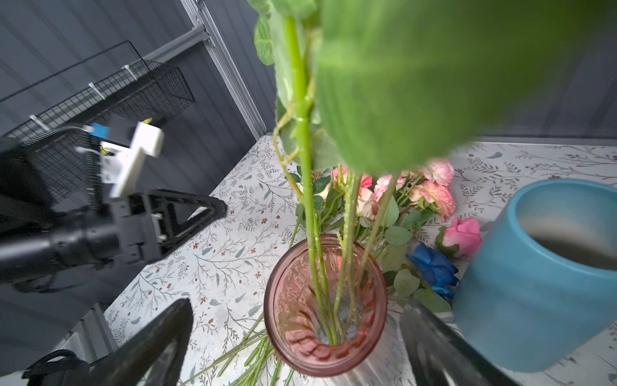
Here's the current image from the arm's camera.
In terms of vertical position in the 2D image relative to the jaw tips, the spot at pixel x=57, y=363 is further down.
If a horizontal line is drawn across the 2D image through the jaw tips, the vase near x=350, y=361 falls below it.
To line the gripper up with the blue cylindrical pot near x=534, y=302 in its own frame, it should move 17 cm to the right and 5 cm down.
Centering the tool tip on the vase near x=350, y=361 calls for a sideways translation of 3 cm to the right.
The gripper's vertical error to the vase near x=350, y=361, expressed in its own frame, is 7 cm down.
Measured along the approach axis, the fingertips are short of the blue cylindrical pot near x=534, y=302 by 5 cm.
